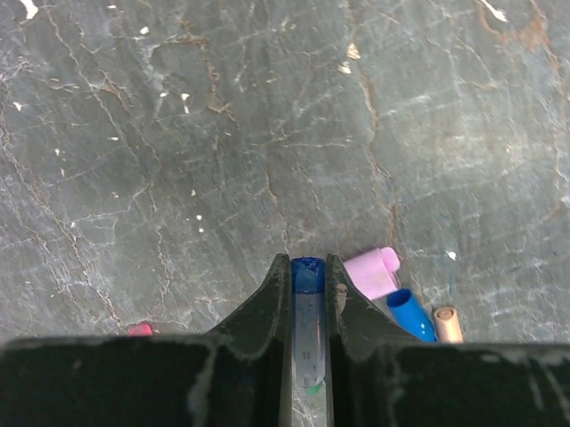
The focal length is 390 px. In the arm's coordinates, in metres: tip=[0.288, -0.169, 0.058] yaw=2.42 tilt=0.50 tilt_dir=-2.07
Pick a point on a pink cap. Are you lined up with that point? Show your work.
Pink cap: pixel (371, 268)
Spot straight below the gripper: (322, 213)
Gap right in the picture ≈ 0.025 m
Gap up in the picture ≈ -0.022 m
Picture right, in the arm's axes = (cos(yaw), sin(yaw)) = (cos(2.42), sin(2.42)) = (-0.751, 0.661)
Picture up, in the arm's axes = (-sin(yaw), cos(yaw)) = (-0.661, -0.751)
Move = gap right * picture right + gap up * picture up = 0.025 * (-0.751, 0.661) + (-0.022) * (-0.661, -0.751) = (-0.004, 0.033) m
Goal = tip + move = (0.288, -0.169) + (-0.004, 0.033) = (0.284, -0.136) m
Length of the move = sqrt((-0.004)^2 + 0.033^2) = 0.033 m
Lined up (within 0.02 m)? 0.033 >= 0.02, so no
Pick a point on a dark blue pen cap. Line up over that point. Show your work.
Dark blue pen cap: pixel (302, 277)
Spot straight below the gripper: (322, 213)
Gap right in the picture ≈ 0.001 m
Gap up in the picture ≈ 0.011 m, after correcting for the viewing angle (in raw pixels, the point is below the landing spot)
Picture right, in the arm's axes = (cos(yaw), sin(yaw)) = (cos(2.42), sin(2.42)) = (-0.751, 0.661)
Picture up, in the arm's axes = (-sin(yaw), cos(yaw)) = (-0.661, -0.751)
Move = gap right * picture right + gap up * picture up = 0.001 * (-0.751, 0.661) + 0.011 * (-0.661, -0.751) = (-0.008, -0.008) m
Goal = tip + move = (0.288, -0.169) + (-0.008, -0.008) = (0.280, -0.177) m
Length of the move = sqrt((-0.008)^2 + (-0.008)^2) = 0.011 m
Already lined up (within 0.02 m)? 0.011 < 0.02, so yes
